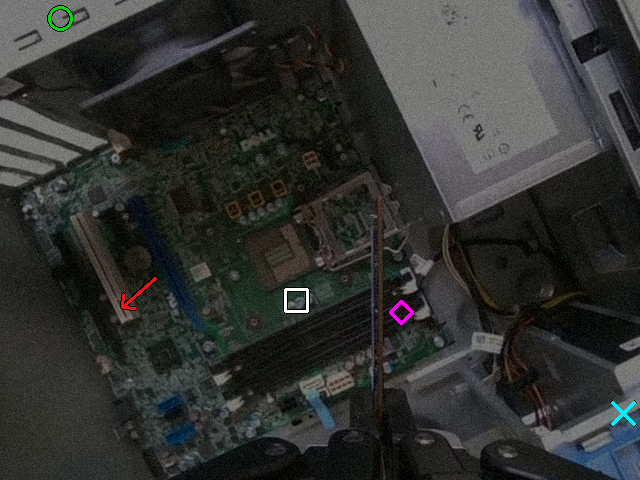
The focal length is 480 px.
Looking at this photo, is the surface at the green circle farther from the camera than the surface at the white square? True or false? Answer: false
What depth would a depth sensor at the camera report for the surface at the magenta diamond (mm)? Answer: 351
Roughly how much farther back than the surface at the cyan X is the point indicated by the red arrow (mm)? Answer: 150
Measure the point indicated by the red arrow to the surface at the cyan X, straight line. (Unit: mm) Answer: 318
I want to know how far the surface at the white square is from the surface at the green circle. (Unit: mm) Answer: 222
